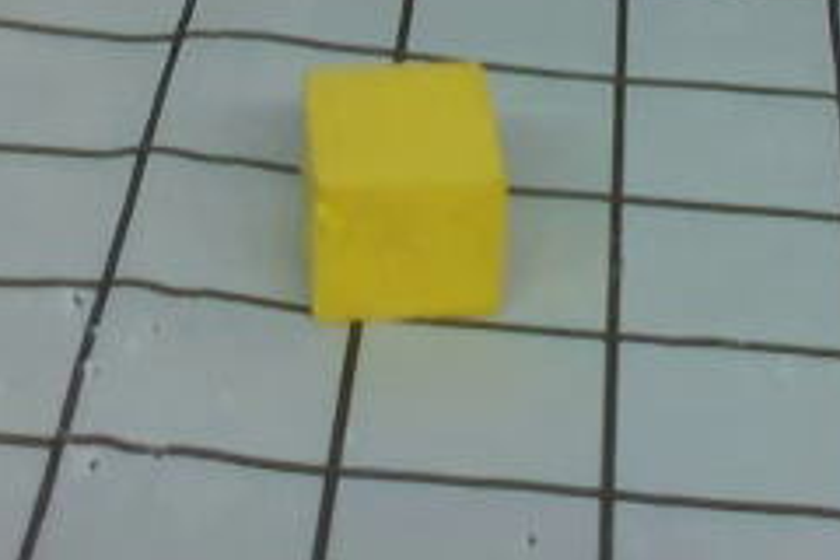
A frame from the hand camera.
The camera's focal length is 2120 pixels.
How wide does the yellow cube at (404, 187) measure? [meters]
Probably around 0.037 m.

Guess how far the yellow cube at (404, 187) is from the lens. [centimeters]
Around 39.5 cm.

